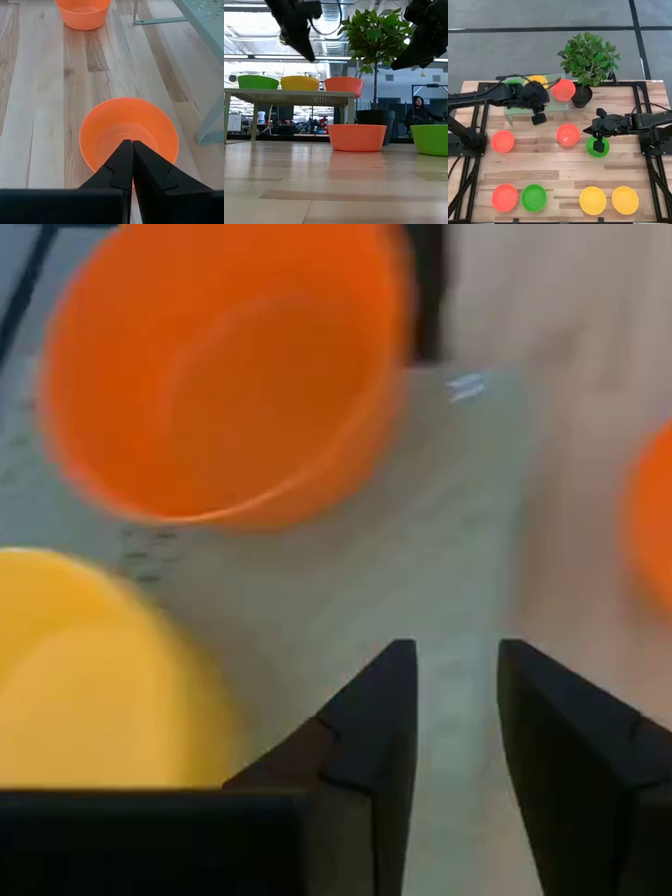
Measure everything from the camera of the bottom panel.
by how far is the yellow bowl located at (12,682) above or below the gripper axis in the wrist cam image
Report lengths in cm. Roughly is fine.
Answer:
down by 7
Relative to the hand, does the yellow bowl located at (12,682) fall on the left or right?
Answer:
left
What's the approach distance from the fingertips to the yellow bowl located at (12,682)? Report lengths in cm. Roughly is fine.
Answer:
11
